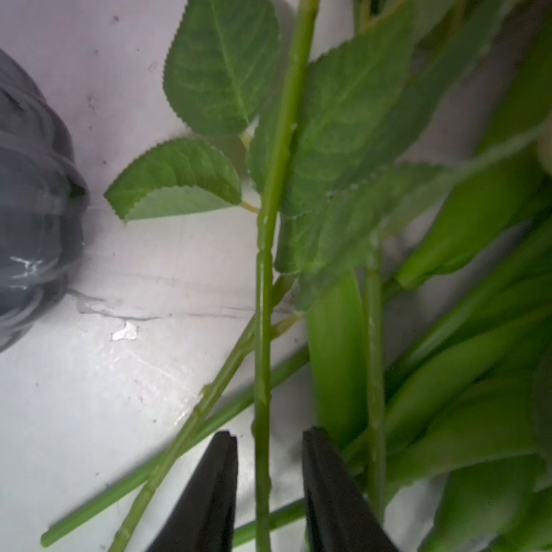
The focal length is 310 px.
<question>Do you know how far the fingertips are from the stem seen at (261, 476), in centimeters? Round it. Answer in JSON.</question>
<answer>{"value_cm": 1}</answer>
